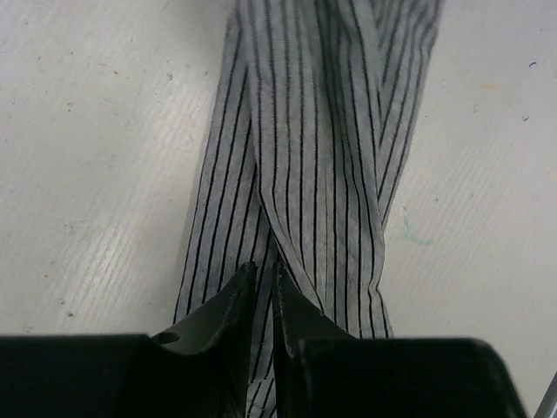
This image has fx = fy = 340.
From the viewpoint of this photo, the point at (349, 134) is 16.3 centimetres away.
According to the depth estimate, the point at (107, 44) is 14.6 centimetres from the camera.
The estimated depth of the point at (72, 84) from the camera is 14.5 centimetres.
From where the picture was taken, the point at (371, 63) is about 16.0 centimetres away.
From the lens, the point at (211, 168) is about 16.1 centimetres away.
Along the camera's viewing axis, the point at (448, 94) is 18.7 centimetres out.
